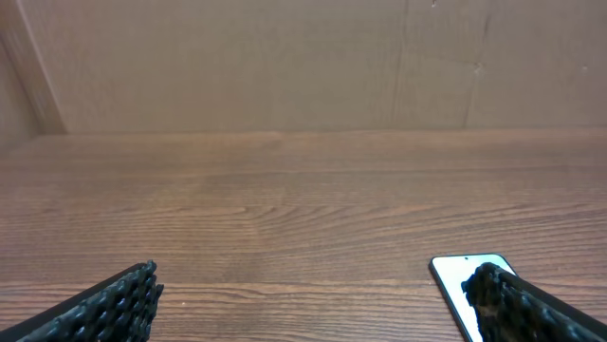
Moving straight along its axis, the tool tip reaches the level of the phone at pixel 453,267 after 6.3 inches.
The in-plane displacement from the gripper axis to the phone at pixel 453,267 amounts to 5.9 inches right and 5.8 inches down.
